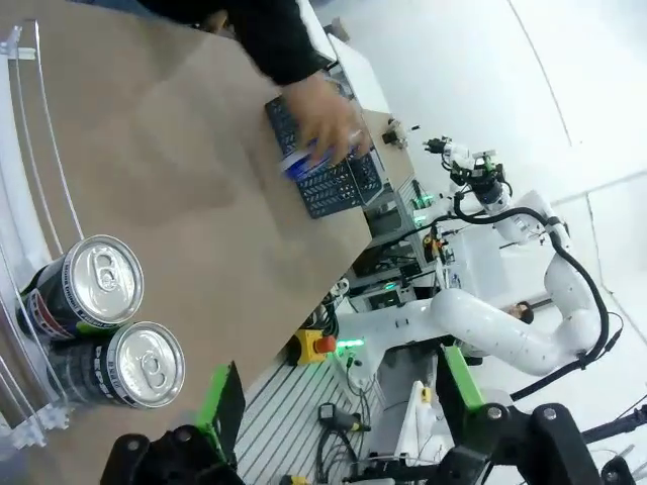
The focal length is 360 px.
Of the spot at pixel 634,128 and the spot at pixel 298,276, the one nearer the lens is the spot at pixel 298,276.
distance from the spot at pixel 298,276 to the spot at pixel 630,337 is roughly 344.2 cm
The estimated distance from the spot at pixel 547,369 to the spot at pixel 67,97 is 101.5 cm.
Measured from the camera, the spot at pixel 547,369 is 73.1 cm away.
